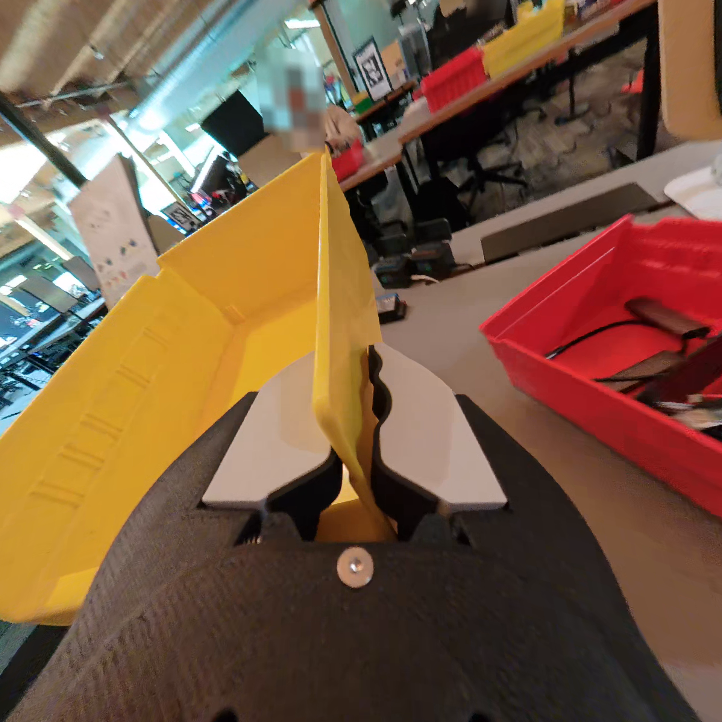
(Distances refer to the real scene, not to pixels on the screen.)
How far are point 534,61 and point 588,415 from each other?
161.3cm

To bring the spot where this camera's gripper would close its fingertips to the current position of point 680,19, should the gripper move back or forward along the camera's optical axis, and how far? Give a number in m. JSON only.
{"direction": "forward", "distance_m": 0.152}

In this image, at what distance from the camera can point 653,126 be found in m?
1.524

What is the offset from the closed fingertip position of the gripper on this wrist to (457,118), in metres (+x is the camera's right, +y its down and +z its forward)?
(0.478, -1.194, 1.358)

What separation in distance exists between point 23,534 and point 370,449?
0.665ft

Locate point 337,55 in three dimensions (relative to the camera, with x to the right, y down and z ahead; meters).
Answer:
(-0.367, -4.775, 4.728)

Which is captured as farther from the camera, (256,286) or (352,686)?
(256,286)

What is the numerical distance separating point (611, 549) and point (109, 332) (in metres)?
0.441

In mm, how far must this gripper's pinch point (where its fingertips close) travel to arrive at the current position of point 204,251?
252

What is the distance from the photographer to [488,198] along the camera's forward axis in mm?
2254

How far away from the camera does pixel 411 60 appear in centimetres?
263.0

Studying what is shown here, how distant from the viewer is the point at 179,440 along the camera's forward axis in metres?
0.256

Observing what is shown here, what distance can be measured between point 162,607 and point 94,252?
1.108m

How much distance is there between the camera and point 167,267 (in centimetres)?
31.8

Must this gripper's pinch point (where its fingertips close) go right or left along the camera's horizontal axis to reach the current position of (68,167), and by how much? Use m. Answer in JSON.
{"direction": "left", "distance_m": 0.951}

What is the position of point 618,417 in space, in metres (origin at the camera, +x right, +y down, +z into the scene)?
(0.199, 0.044, 0.234)

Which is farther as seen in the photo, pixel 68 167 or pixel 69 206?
pixel 68 167

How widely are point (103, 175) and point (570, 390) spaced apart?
1049 mm

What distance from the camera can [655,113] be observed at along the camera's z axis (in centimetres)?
149.2

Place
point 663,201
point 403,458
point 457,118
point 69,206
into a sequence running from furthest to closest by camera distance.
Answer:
point 457,118, point 69,206, point 663,201, point 403,458

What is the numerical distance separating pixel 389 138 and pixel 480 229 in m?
1.609

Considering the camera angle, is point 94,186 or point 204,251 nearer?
point 204,251

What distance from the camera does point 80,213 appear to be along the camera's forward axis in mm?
814

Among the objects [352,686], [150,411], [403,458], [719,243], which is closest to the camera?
[352,686]

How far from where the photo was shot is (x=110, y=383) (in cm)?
22.9

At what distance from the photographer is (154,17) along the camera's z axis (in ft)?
15.980

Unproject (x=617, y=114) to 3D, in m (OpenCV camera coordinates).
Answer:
(1.847, -1.772, 2.180)
